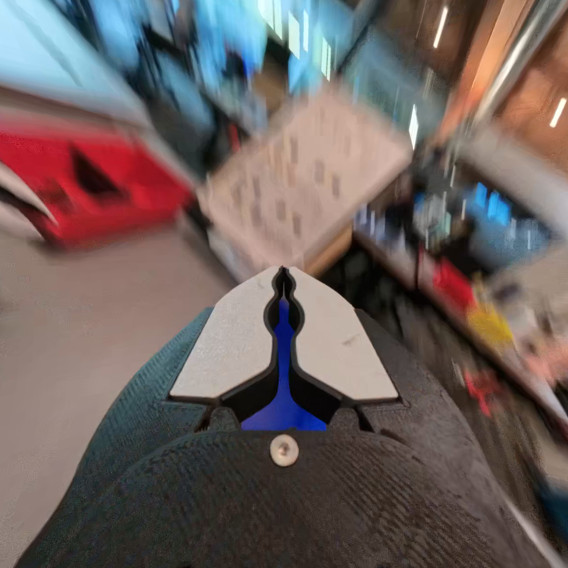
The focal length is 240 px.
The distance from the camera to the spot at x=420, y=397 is 0.06m.
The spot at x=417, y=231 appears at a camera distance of 2.43m.
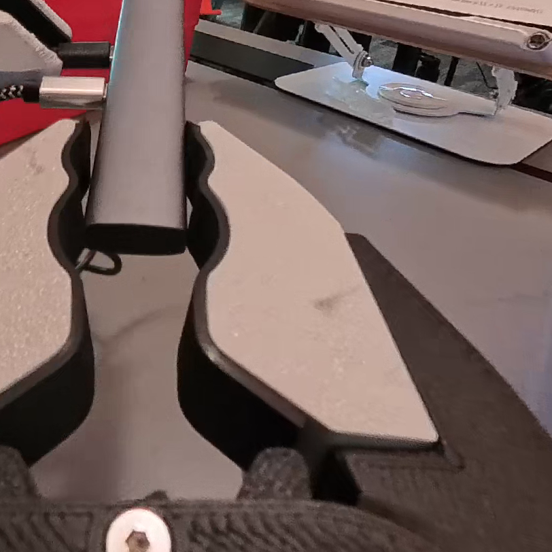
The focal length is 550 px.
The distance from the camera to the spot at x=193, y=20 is 0.49m.
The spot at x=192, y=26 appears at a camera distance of 0.49m.
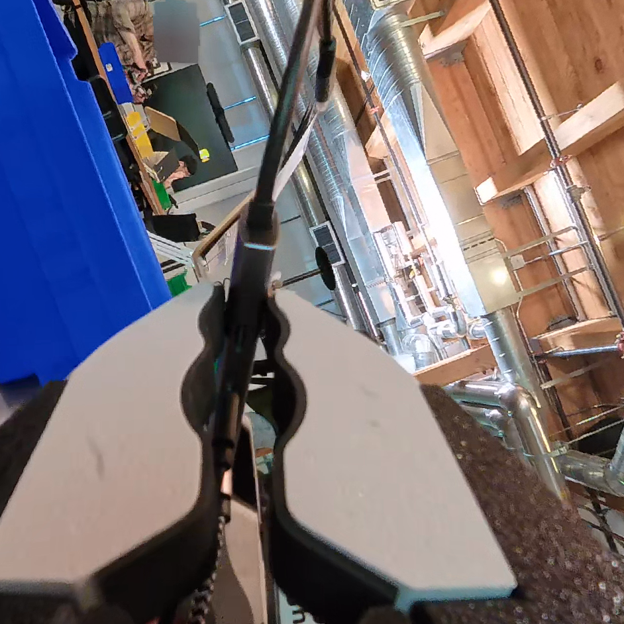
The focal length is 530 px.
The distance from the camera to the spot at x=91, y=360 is 0.09m.
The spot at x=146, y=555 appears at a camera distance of 0.06m.
